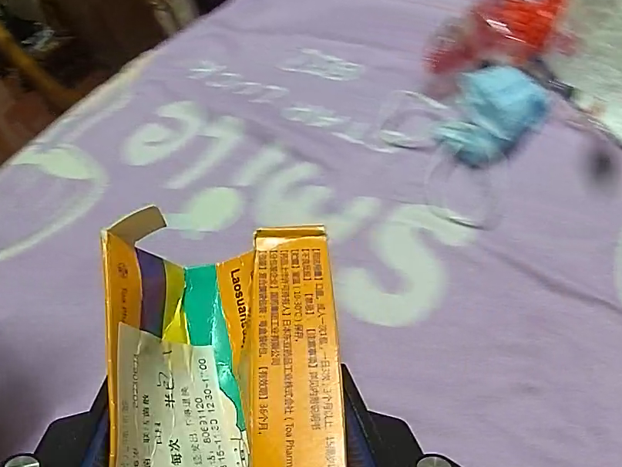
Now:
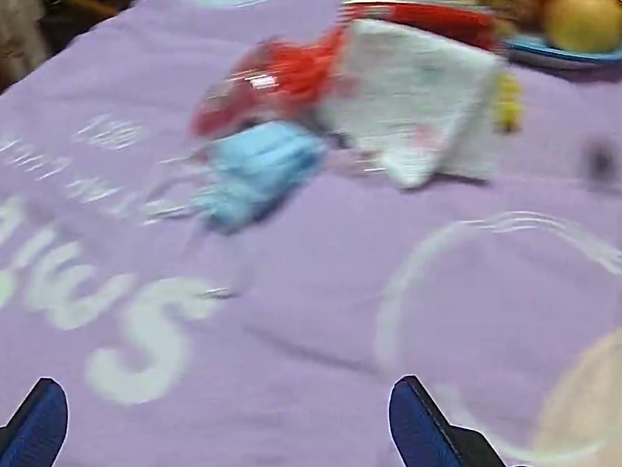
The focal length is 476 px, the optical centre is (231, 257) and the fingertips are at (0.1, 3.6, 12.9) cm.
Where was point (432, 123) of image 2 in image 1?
out of view
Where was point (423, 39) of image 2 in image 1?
out of view
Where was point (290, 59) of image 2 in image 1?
[516, 9]
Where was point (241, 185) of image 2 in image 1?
[485, 122]
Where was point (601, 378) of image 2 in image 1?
out of view
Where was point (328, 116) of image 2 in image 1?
[552, 70]
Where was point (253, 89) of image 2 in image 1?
[490, 32]
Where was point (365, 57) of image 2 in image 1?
[586, 17]
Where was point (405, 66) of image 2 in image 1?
out of view
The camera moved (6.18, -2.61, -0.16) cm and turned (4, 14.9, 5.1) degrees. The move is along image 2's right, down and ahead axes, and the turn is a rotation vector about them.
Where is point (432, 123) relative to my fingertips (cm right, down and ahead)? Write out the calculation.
In image 1: out of view, so can't triangulate
Depth ≈ 24.5 cm
Right of the camera ≈ 11.4 cm
Down from the camera ≈ -7.6 cm
From the fingertips = (right, down, depth) - fingertips = (11.4, -7.6, 24.5) - (0.1, 3.6, 12.9) = (11.3, -11.2, 11.6) cm
Between the fingers? no
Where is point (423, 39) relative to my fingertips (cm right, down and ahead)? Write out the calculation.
In image 1: out of view, so can't triangulate
Depth ≈ 23.2 cm
Right of the camera ≈ 10.8 cm
Down from the camera ≈ -12.3 cm
From the fingertips = (right, down, depth) - fingertips = (10.8, -12.3, 23.2) - (0.1, 3.6, 12.9) = (10.7, -15.9, 10.3) cm
Between the fingers? no
